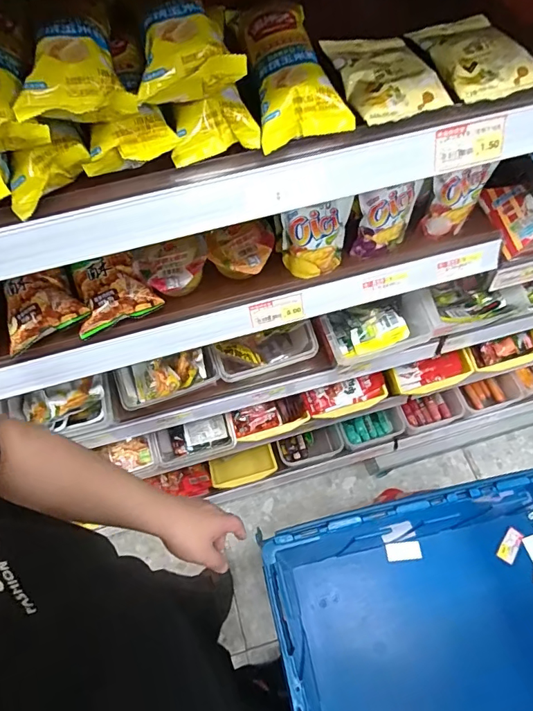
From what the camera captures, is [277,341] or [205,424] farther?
[205,424]

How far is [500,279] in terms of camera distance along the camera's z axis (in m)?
0.699

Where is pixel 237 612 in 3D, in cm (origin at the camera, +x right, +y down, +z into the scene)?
(-8.1, 71.2, 124.9)

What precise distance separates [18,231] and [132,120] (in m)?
0.132

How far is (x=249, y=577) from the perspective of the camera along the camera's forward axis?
1283 mm

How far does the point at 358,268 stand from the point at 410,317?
9.39 inches

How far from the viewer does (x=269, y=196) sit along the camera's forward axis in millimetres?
410

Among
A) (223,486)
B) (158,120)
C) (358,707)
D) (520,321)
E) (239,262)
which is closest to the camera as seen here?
(158,120)

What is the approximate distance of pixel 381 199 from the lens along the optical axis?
52.1 centimetres

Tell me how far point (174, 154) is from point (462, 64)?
291 millimetres

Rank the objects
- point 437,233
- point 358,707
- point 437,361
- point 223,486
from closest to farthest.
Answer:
point 437,233 < point 358,707 < point 437,361 < point 223,486

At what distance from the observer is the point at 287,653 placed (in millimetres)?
576

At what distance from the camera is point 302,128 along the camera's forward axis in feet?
1.260

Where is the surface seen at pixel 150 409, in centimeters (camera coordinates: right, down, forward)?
(-20.3, 9.5, 79.2)

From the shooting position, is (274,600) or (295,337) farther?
(295,337)

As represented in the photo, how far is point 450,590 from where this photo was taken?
2.822 feet

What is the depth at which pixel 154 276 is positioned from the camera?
527 mm

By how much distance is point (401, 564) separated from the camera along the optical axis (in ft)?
2.851

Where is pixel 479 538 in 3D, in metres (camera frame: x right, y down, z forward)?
(0.419, 0.361, 0.889)

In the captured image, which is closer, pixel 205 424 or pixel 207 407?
pixel 207 407

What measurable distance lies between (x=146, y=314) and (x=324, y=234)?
233mm

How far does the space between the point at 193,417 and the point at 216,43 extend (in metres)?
0.604

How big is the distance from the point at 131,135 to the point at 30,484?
12.06 inches
